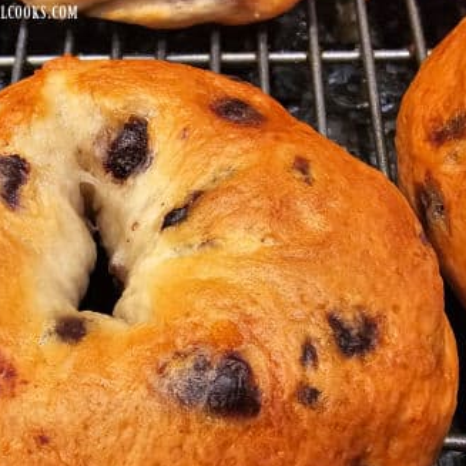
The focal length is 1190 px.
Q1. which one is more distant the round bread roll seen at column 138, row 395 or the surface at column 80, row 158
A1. surface at column 80, row 158

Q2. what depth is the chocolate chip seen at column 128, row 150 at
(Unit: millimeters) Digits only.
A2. 205

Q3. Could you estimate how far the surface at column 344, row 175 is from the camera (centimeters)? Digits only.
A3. 20.0

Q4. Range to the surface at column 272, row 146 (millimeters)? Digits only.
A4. 200

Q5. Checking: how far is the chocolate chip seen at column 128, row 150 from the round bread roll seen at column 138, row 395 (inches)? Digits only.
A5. 1.9

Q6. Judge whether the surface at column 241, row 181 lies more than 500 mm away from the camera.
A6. no

